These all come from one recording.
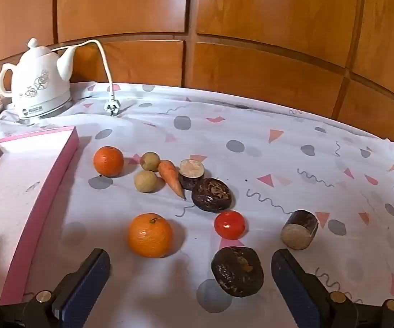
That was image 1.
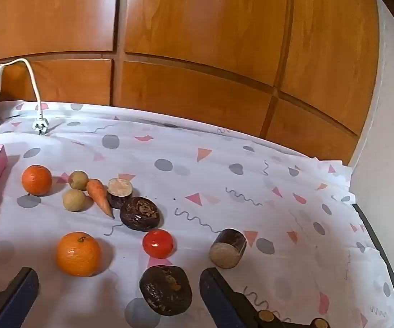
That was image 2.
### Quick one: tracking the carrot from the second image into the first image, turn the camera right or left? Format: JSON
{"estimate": "right"}

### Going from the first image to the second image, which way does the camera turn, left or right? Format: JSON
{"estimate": "right"}

